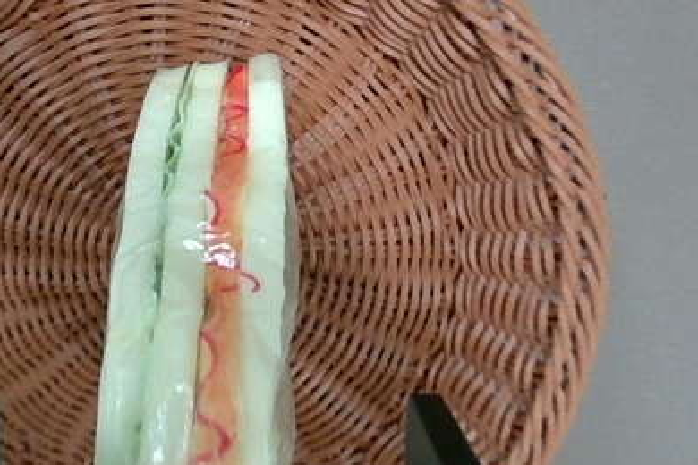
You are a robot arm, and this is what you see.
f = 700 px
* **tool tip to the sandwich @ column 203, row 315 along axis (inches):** 1.1
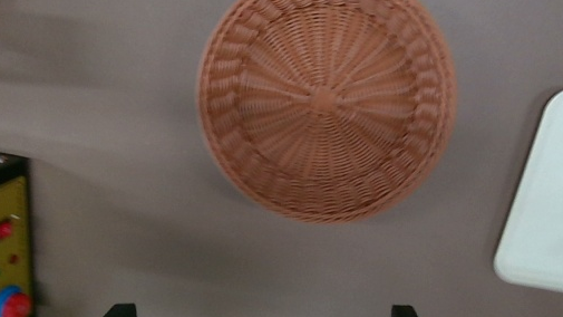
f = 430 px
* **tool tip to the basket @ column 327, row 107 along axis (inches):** 15.4
